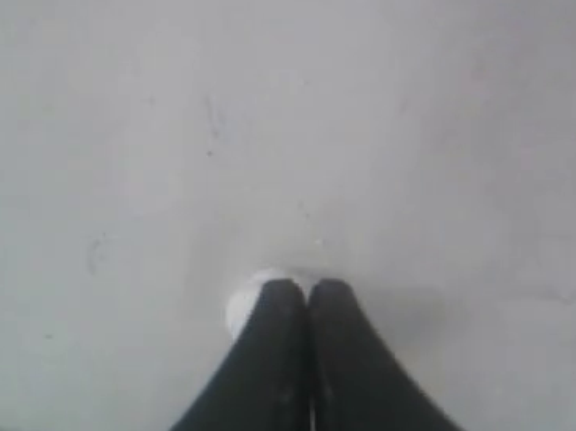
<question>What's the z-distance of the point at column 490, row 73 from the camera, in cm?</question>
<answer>It's 16.2 centimetres away.</answer>
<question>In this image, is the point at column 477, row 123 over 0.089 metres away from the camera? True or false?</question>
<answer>true</answer>
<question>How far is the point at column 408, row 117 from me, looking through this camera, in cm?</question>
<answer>Approximately 16.2 centimetres.</answer>
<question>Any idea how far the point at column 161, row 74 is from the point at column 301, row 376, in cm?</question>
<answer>About 7.8 centimetres.</answer>
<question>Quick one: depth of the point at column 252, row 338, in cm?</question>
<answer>Maybe 10.0 centimetres.</answer>
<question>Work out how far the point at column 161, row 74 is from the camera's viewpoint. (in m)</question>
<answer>It's about 0.151 metres away.</answer>
